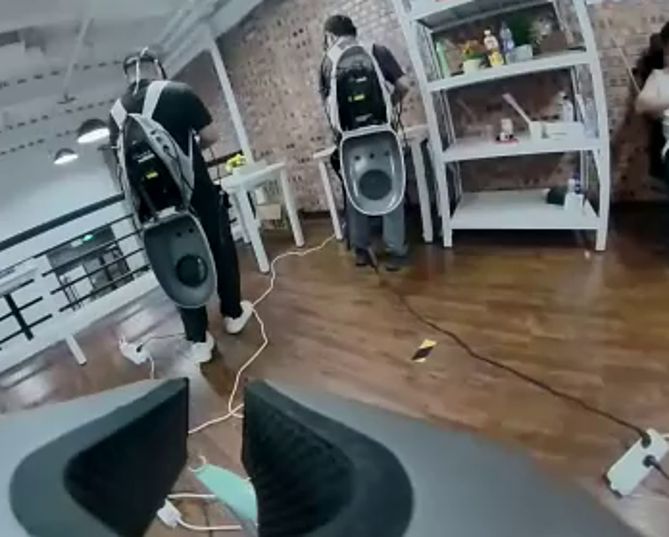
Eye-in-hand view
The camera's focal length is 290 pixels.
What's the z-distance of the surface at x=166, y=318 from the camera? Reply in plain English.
The range from the camera to the surface at x=166, y=318 is 1795 mm.
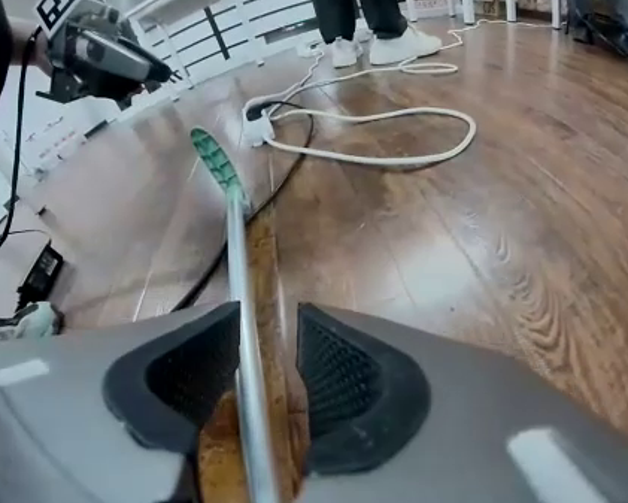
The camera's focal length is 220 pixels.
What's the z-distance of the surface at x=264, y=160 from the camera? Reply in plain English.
The range from the camera to the surface at x=264, y=160 is 341 mm.
